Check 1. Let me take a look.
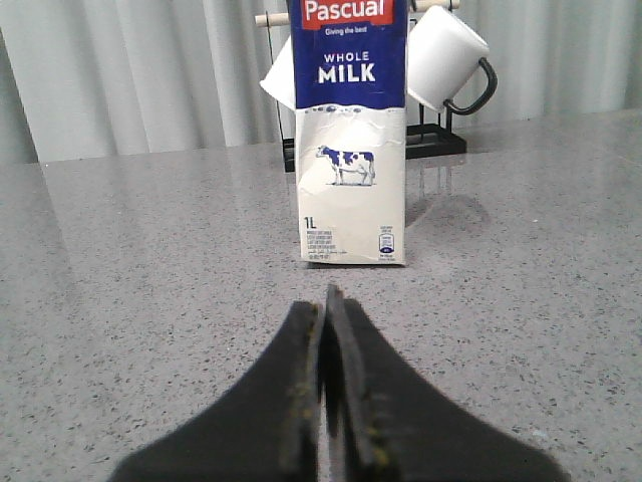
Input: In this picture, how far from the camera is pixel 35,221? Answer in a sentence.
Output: The camera is separated from pixel 35,221 by 50.1 cm.
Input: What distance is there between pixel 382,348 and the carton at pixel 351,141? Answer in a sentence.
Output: Pixel 382,348 and the carton at pixel 351,141 sit about 23.5 cm from each other.
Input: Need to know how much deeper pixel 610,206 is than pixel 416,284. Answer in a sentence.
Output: The depth of pixel 610,206 minus the depth of pixel 416,284 comes out to 9.2 cm.
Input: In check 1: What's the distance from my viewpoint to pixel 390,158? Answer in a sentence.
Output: Pixel 390,158 lies at roughly 31.4 cm from the camera.
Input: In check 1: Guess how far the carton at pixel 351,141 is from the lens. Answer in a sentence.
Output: Along the camera's viewing axis, the carton at pixel 351,141 is 31.5 cm out.
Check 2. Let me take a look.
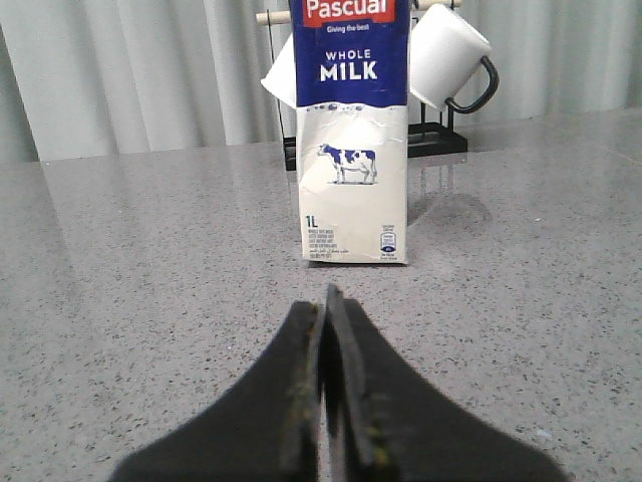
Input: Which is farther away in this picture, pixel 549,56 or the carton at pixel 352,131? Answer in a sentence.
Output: Between pixel 549,56 and the carton at pixel 352,131, the greater distance from the camera belongs to pixel 549,56.
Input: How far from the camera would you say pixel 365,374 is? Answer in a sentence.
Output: Pixel 365,374 appears at a camera distance of 8.2 cm.
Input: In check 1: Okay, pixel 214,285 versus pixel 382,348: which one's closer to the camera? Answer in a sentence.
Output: Comparing pixel 214,285 and pixel 382,348, the smaller distance from the camera belongs to pixel 382,348.
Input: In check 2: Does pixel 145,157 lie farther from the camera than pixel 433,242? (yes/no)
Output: yes
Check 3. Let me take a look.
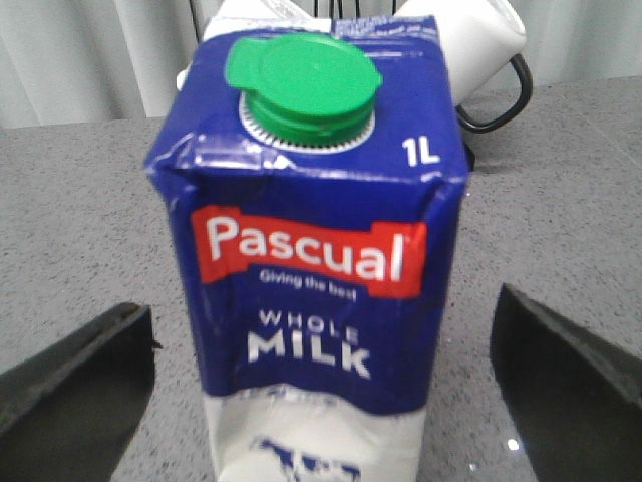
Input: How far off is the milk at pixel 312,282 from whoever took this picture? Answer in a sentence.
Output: As far as I can tell, the milk at pixel 312,282 is 12.4 cm from the camera.
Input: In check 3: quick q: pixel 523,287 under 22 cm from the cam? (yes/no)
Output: no
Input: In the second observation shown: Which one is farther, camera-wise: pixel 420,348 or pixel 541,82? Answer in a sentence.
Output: Given pixel 420,348 and pixel 541,82, the farther one from the lens is pixel 541,82.
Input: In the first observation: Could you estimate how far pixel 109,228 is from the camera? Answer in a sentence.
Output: The camera is separated from pixel 109,228 by 46.7 cm.
